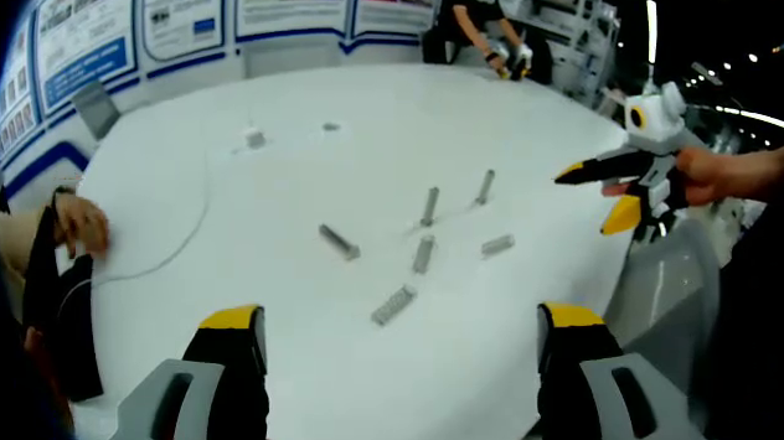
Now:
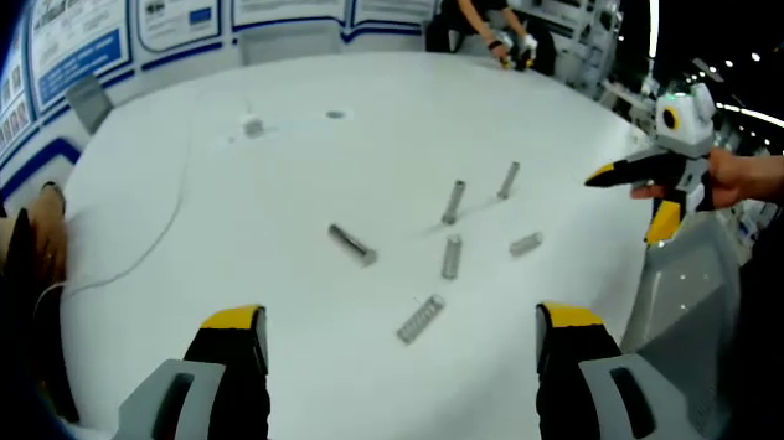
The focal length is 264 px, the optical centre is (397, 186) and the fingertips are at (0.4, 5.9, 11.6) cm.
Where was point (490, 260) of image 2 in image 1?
[462, 259]
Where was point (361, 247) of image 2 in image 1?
[346, 243]
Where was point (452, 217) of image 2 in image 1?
[429, 220]
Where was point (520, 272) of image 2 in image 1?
[490, 269]
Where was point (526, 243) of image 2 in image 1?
[497, 244]
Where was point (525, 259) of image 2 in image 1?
[496, 259]
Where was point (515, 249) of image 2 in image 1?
[486, 249]
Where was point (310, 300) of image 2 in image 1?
[301, 288]
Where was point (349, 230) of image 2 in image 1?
[336, 228]
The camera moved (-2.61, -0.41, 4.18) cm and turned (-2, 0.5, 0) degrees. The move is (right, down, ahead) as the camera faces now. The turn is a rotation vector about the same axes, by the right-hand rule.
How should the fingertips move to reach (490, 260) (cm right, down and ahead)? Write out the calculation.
In image 1: (462, 259)
Lens distortion: too large to triangulate
Estimated depth ≈ 27.2 cm
Right of the camera ≈ 10.3 cm
Down from the camera ≈ 8.3 cm
Offset = (right, down, depth) - fingertips = (10.3, 8.3, 27.2) - (0.4, 5.9, 11.6) = (9.9, 2.4, 15.6) cm
Between the fingers? no
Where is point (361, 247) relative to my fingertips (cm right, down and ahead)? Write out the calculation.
In image 1: (346, 243)
Lens distortion: too large to triangulate
Estimated depth ≈ 25.3 cm
Right of the camera ≈ -3.6 cm
Down from the camera ≈ 6.0 cm
Offset = (right, down, depth) - fingertips = (-3.6, 6.0, 25.3) - (0.4, 5.9, 11.6) = (-4.0, 0.1, 13.7) cm
Between the fingers? no
